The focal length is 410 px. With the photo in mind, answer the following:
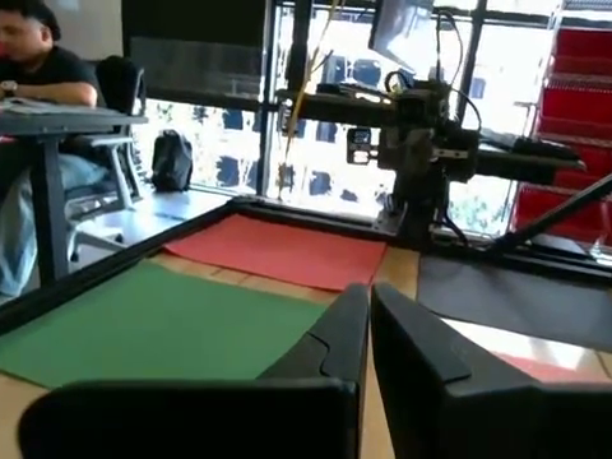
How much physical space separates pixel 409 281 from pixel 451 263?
0.134 metres

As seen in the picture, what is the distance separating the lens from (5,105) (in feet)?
4.280

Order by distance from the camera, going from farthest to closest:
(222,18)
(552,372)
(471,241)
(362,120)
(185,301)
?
(222,18)
(471,241)
(362,120)
(185,301)
(552,372)

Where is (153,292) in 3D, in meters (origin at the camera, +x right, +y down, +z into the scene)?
(-0.180, 0.075, 0.499)

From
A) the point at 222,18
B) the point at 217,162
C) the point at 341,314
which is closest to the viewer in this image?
the point at 341,314

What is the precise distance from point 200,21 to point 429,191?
222.0 centimetres

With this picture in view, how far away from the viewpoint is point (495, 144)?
76.4cm

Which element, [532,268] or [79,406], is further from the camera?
[532,268]

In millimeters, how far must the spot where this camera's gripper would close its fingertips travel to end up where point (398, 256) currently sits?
610

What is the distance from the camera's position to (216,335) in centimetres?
42.6

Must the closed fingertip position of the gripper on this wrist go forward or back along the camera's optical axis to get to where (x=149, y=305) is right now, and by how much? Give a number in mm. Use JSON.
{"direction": "forward", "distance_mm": 361}

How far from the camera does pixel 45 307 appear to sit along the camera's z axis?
0.435 m

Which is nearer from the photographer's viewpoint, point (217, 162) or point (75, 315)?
point (75, 315)

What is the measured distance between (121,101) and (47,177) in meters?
0.686

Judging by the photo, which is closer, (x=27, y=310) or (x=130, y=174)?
(x=27, y=310)

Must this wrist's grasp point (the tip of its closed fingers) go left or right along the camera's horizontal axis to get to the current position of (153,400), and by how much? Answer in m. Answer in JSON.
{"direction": "left", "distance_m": 0.029}

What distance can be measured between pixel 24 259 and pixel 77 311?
160.3 centimetres

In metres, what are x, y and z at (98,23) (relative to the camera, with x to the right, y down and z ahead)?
(-1.310, -1.306, 2.694)

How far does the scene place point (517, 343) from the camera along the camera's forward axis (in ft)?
1.523

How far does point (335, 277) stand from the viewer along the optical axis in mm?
591

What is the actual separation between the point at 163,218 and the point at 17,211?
1434 millimetres

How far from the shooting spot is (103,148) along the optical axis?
6.196 ft

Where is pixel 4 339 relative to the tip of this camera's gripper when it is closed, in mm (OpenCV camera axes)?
(-291, 80, 280)

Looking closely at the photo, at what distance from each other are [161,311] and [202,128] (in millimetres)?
2958

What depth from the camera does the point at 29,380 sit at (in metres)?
0.343

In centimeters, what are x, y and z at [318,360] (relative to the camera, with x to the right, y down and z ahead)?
(0.2, 2.1, 6.5)

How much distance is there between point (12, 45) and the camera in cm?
158.8
